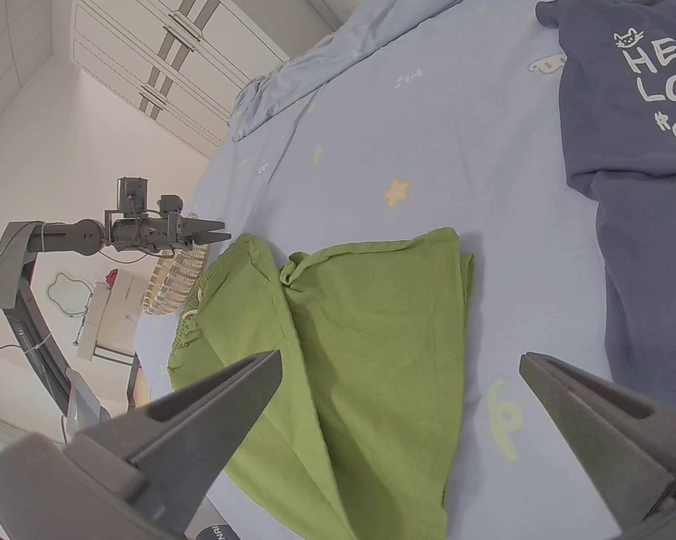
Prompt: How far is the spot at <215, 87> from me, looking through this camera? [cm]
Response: 141.2 centimeters

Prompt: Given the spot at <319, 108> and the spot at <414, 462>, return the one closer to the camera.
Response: the spot at <414, 462>

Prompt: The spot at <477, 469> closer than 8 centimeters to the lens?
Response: no

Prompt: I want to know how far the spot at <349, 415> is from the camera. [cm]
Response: 21.3 centimeters

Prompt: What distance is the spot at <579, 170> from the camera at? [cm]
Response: 13.0 centimeters

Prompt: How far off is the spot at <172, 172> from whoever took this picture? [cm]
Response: 248.4 centimeters

